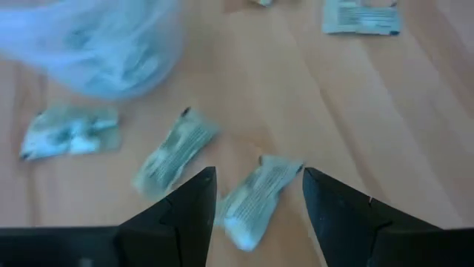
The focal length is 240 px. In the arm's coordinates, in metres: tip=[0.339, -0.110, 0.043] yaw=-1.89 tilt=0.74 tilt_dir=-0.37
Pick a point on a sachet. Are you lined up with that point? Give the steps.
Sachet: at (255, 200)
Where the gripper would land if lowered straight down: (255, 188)
Gap right in the image ≈ 0.000 m
Gap up in the image ≈ -0.007 m
Image right, in the arm's axes = (cos(yaw), sin(yaw)) = (cos(-1.89), sin(-1.89)) = (-0.314, -0.949)
Image up, in the arm's axes = (-sin(yaw), cos(yaw)) = (0.949, -0.314)
Move = gap right · image right + gap up · image up = 0.000 · (-0.314, -0.949) + (-0.007) · (0.949, -0.314) = (-0.007, 0.002) m
New position = tip + move = (0.339, -0.110) + (-0.007, 0.002) = (0.332, -0.108) m
Distance to move = √((-0.007)² + 0.002²) = 0.007 m
Lined up (within 0.02 m)? 0.007 < 0.02, so yes
